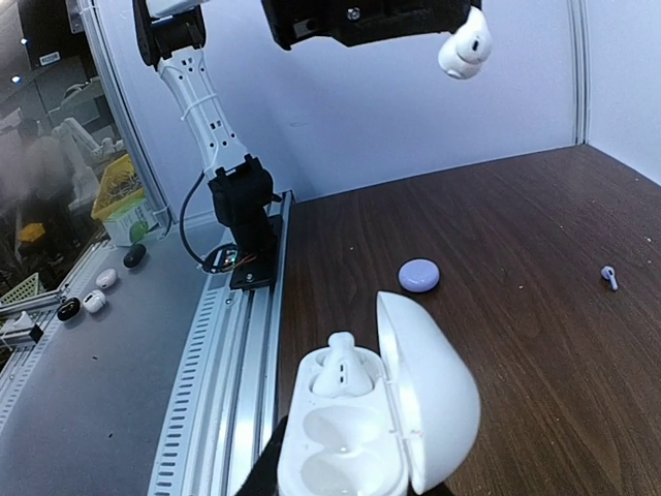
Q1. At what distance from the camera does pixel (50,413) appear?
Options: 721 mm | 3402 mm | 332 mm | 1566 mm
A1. 332 mm

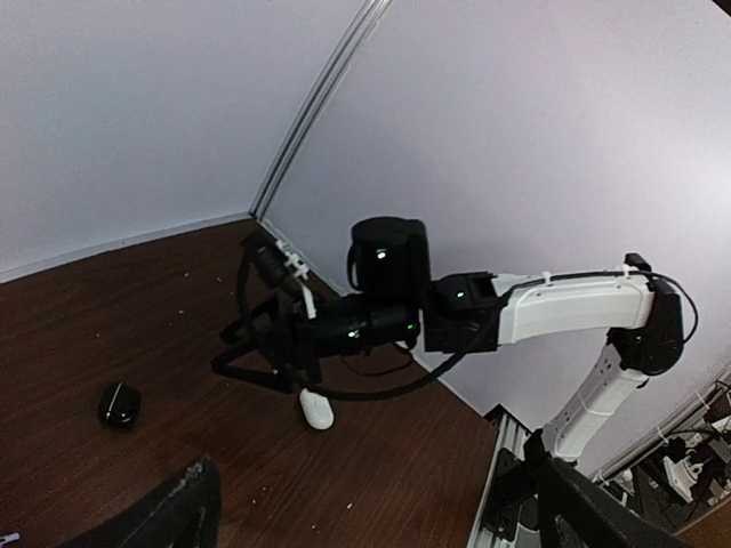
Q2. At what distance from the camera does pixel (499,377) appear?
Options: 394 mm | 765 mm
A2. 765 mm

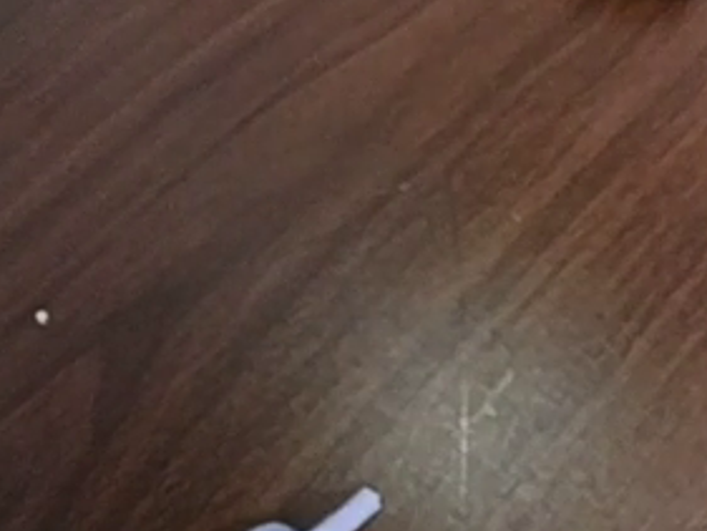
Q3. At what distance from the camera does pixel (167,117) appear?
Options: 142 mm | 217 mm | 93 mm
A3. 217 mm

